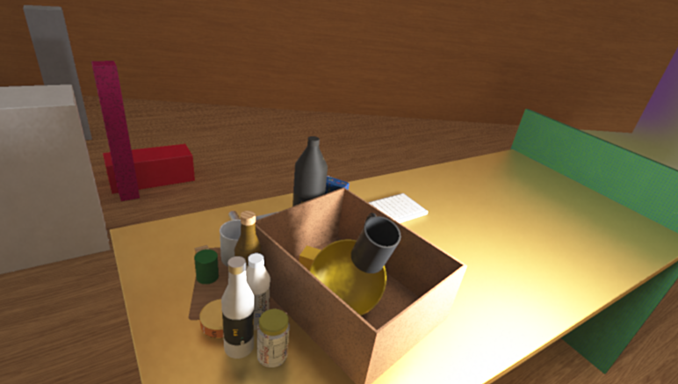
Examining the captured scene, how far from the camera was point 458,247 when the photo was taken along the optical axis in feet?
3.97

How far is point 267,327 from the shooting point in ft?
2.43

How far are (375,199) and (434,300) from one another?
62.2cm

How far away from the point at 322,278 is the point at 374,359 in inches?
11.09

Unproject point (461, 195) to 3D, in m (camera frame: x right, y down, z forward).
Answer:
(0.469, 0.014, 1.498)

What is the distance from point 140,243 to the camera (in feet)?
3.50

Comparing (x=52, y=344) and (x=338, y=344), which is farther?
(x=52, y=344)

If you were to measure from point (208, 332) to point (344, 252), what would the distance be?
1.174ft

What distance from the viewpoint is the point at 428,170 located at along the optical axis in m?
1.65

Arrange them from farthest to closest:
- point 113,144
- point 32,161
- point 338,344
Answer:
point 113,144, point 32,161, point 338,344

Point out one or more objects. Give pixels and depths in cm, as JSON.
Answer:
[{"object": "bottle", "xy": [237, 311], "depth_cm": 73.2}, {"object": "mug", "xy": [371, 251], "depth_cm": 84.5}, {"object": "jar", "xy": [272, 337], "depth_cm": 74.3}, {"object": "cylinder", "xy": [206, 266], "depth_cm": 93.6}]

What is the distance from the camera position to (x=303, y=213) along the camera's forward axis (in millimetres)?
1026

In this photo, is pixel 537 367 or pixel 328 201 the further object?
pixel 537 367

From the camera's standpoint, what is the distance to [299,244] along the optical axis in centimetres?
107.6

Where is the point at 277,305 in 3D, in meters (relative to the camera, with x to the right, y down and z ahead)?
(-0.146, 0.268, 0.932)

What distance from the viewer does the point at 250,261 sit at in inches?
31.07

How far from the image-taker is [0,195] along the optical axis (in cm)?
173.8

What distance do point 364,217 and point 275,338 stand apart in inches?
16.99
